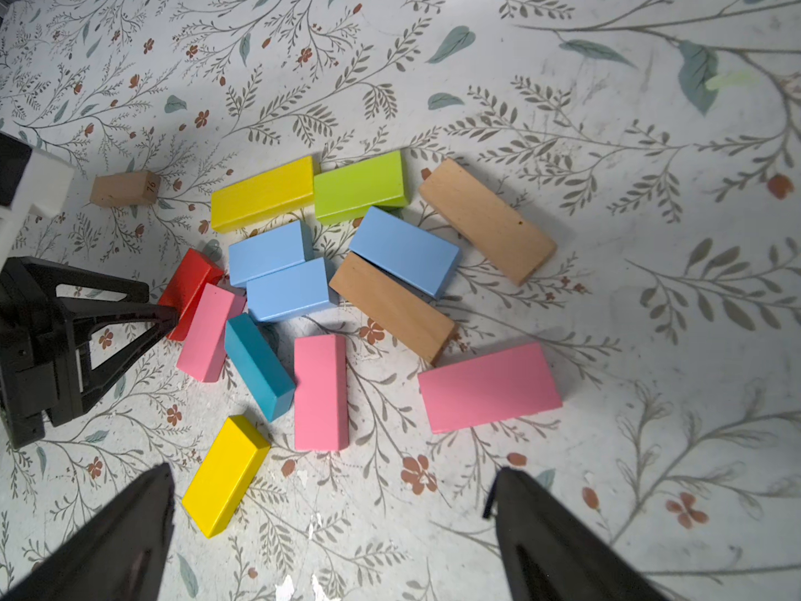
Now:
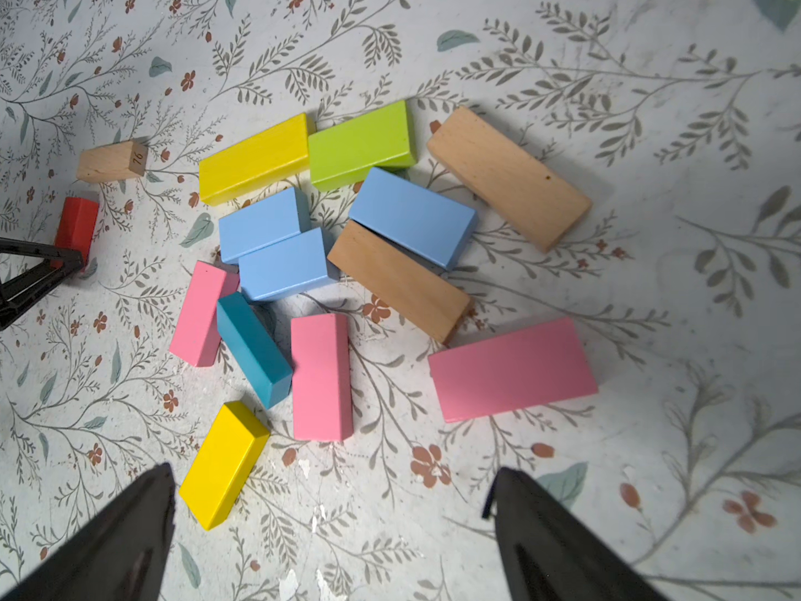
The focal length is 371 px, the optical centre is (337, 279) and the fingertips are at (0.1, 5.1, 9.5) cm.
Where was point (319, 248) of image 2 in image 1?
[322, 276]
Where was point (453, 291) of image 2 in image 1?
[440, 317]
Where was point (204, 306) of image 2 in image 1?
[212, 325]
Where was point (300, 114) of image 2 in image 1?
[306, 155]
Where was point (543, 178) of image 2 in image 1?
[516, 223]
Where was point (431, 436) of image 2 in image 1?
[419, 447]
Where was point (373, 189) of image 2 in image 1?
[370, 225]
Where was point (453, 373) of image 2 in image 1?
[439, 389]
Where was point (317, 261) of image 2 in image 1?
[319, 287]
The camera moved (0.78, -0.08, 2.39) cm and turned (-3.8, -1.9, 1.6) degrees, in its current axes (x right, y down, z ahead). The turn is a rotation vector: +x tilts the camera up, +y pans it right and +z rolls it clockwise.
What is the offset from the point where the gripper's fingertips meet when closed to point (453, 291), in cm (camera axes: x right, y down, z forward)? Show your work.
Same point in image 1: (440, 317)
Lens distortion: small
With the camera's turn undone = (440, 317) rotated by (3.8, 1.9, -1.6) degrees = (454, 289)
Parallax in y = 289 - 291 = -2 px, too small to triangulate
Depth by eye ≈ 17.2 cm
Right of the camera = (x - centre x) × depth / focal length = (453 - 337) × 17.2 / 371 = 5.4 cm
Down from the camera = (y - centre y) × depth / focal length = (291 - 279) × 17.2 / 371 = 0.6 cm
Offset = (right, down, depth) - fingertips = (5.4, 0.6, 17.2) - (0.1, 5.1, 9.5) = (5.3, -4.5, 7.7) cm
If I closed now, would that point be between the fingertips? no
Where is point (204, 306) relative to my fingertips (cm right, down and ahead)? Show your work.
Same point in image 1: (212, 325)
Lens distortion: small
With the camera's turn undone = (212, 325) rotated by (3.8, 1.9, -1.6) degrees = (227, 303)
Parallax in x = 227 - 204 = 23 px
Pixels from centre = 227 - 337 = -110 px
Depth = (focal length × move right - pixels from centre × move ahead) / parallax = (371 × 0.78 - (-110) × 2.39) / 23 = (289.38 - (-262.9)) / 23 = 552.28 / 23 = 24.0 cm
Right of the camera = (x - centre x) × depth / focal length = (204 - 337) × 24.0 / 371 = -8.6 cm
Down from the camera = (y - centre y) × depth / focal length = (306 - 279) × 24.0 / 371 = 1.7 cm
Offset = (right, down, depth) - fingertips = (-8.6, 1.7, 24.0) - (0.1, 5.1, 9.5) = (-8.7, -3.4, 14.5) cm
If I closed now, would that point be between the fingertips? no
